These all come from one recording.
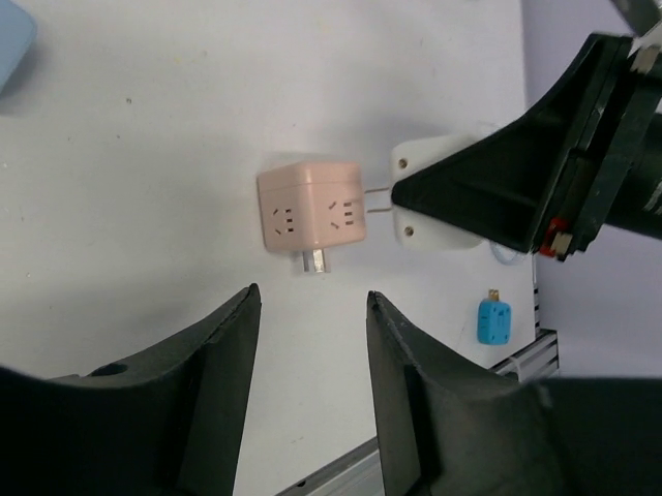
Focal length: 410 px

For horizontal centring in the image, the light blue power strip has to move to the right.
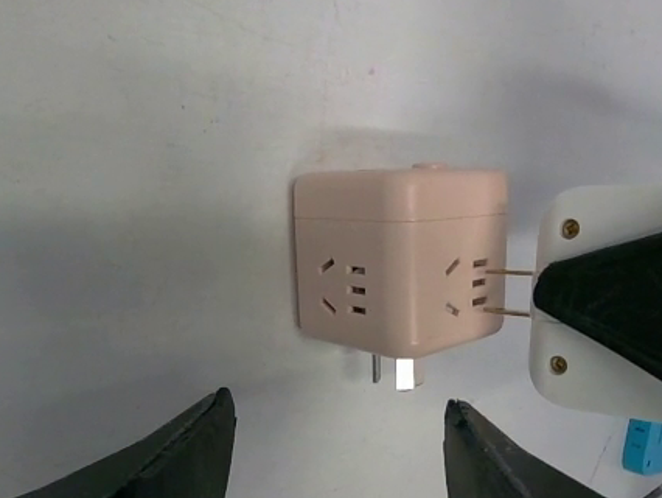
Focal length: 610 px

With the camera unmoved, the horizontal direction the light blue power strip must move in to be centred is left.
